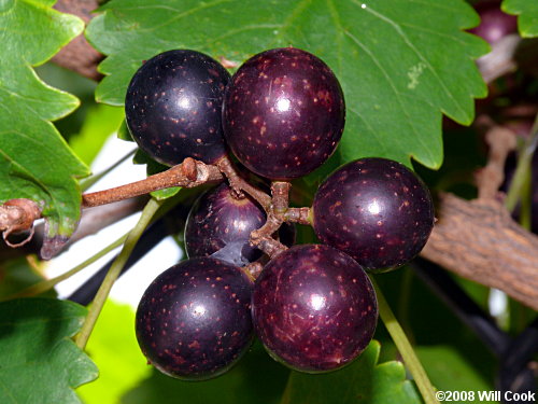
What's the distance to the thick vine stem @ (157, 182) from the camera position?
Approx. 18.0 centimeters.
Who's closer to the camera, the grape stem @ (115, 272) or the dark purple grape @ (283, 113)?
The dark purple grape.
Can you tell how far the point at (142, 109) is from the camera?
Approx. 19.1 centimeters.
Let me know the depth of the point at (330, 40).
Approx. 23.3 centimeters.
Which lies at a shorter distance from the camera: the point at (409, 14) or the point at (277, 272)?
The point at (277, 272).
